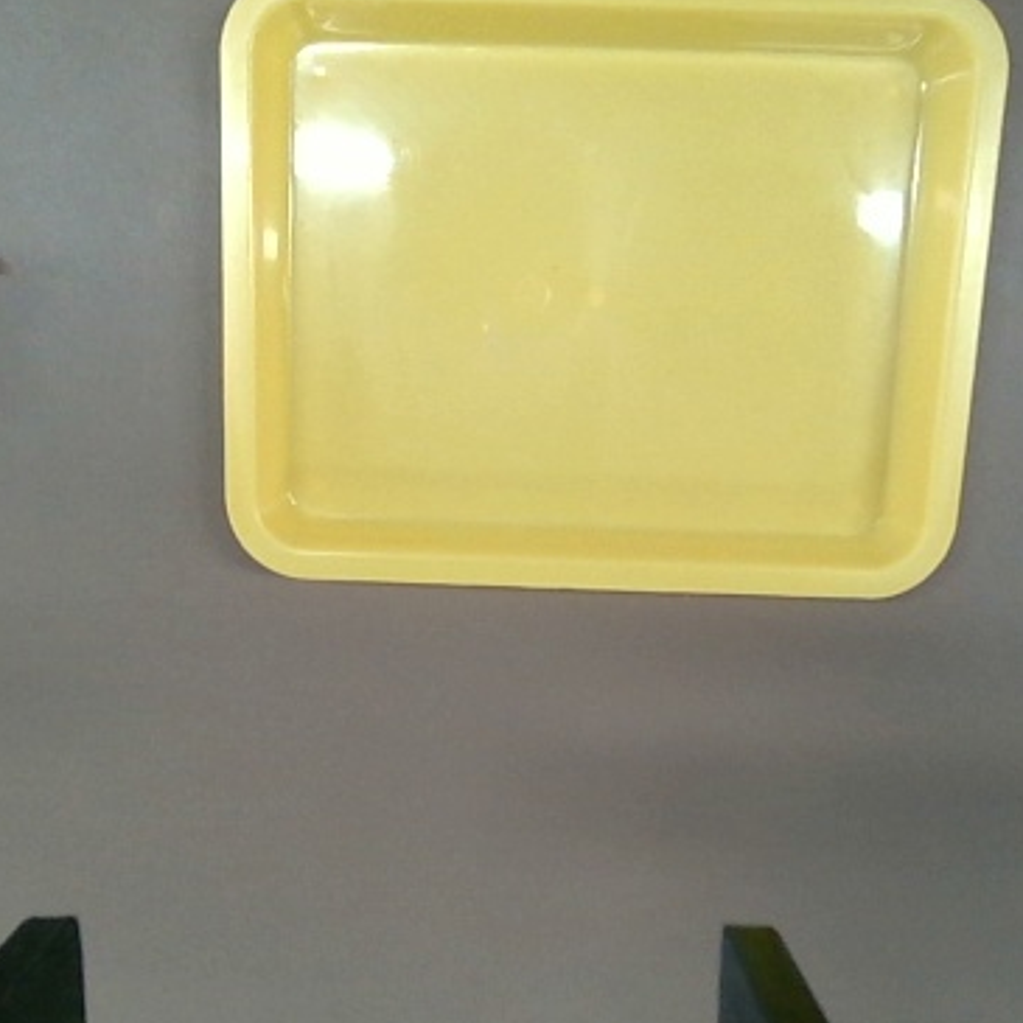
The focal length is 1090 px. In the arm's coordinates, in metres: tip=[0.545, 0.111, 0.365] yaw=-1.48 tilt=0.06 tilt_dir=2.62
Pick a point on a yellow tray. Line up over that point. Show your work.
Yellow tray: pixel (603, 256)
Going straight down, the gripper lands at: (478, 560)
Error right in the image: about 0.060 m
Error up in the image: about 0.138 m
Image right, in the arm's axes = (cos(yaw), sin(yaw)) = (cos(-1.48), sin(-1.48)) = (0.091, -0.996)
Image up, in the arm's axes = (-sin(yaw), cos(yaw)) = (0.996, 0.091)
Move = error right * image right + error up * image up = 0.060 * (0.091, -0.996) + 0.138 * (0.996, 0.091) = (0.143, -0.047) m
New position = tip + move = (0.545, 0.111) + (0.143, -0.047) = (0.688, 0.064) m
Length of the move = sqrt(0.143^2 + (-0.047)^2) = 0.151 m
Lined up before moving (within 0.02 m)? 0.151 >= 0.02, so no
